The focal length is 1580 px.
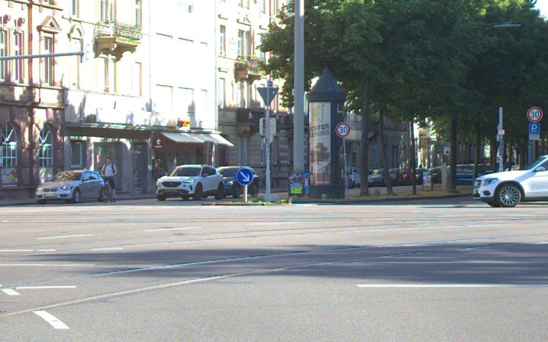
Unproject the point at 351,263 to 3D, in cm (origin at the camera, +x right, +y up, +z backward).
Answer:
(100, -117, -2013)

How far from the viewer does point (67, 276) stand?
17985 mm

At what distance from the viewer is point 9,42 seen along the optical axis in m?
70.5

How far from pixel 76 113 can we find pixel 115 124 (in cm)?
274

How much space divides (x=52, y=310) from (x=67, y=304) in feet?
1.48

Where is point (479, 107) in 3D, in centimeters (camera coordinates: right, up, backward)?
(1036, 317, -7922)

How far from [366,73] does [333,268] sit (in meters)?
52.1

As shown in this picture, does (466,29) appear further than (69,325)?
Yes

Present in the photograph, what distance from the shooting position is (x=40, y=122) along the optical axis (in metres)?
73.2

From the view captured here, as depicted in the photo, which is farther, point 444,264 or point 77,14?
point 77,14

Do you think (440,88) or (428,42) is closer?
(428,42)

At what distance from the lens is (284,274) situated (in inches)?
719

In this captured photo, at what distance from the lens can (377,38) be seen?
221 feet

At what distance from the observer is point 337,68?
70399 mm

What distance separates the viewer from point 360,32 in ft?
217

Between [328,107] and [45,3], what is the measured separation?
16.3 m

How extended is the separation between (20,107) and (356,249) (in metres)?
50.3

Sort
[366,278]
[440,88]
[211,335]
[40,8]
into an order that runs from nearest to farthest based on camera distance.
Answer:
[211,335] < [366,278] < [40,8] < [440,88]

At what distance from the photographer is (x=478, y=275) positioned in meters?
18.5

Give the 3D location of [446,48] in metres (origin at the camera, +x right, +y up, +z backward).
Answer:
(7.52, 5.31, -68.68)

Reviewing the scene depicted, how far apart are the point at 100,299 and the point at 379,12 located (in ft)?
170

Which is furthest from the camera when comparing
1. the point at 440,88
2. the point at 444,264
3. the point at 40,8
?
the point at 440,88

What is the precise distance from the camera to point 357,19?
6784cm
